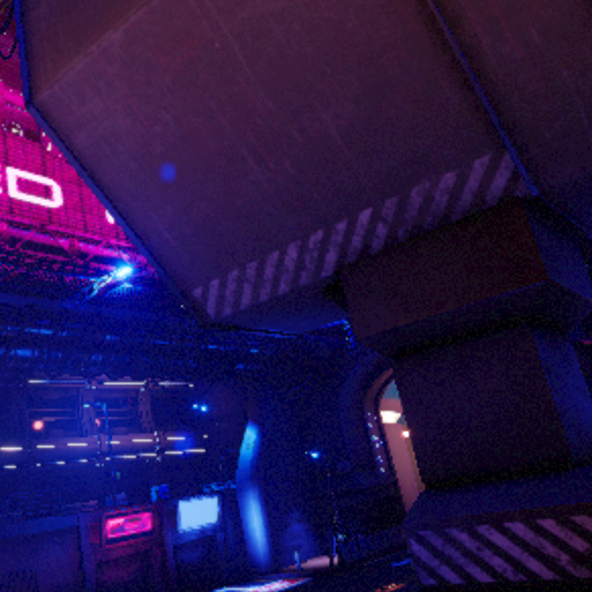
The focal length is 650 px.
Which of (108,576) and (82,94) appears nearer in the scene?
(82,94)

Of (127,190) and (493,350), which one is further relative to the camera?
(127,190)

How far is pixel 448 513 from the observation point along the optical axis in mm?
9199

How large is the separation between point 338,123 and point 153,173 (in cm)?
306

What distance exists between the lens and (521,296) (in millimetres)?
9090

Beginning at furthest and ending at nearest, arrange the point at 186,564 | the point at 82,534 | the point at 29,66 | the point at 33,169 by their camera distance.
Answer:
the point at 33,169
the point at 186,564
the point at 82,534
the point at 29,66

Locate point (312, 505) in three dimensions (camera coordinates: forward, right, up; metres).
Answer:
(42.01, 0.65, -13.18)

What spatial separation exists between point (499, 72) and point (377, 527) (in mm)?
35089

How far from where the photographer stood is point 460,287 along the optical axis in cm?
942

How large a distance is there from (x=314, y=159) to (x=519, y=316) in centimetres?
345

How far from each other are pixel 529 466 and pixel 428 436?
52.6 inches

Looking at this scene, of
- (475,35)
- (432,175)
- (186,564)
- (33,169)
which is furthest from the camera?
(33,169)

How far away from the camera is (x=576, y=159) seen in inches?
344

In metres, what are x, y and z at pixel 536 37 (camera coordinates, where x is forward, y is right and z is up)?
(8.00, 2.61, 2.93)

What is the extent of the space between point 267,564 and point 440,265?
30936 mm

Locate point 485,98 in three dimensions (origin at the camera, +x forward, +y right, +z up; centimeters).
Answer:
(844, 219, 240)

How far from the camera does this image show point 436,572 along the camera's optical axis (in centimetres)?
915

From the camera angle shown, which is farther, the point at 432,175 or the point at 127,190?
the point at 127,190

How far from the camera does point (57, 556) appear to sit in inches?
1090

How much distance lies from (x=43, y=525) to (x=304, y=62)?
25399 millimetres

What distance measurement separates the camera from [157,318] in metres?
27.9

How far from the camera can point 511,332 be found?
9.42 metres

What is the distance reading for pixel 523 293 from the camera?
9.07 meters
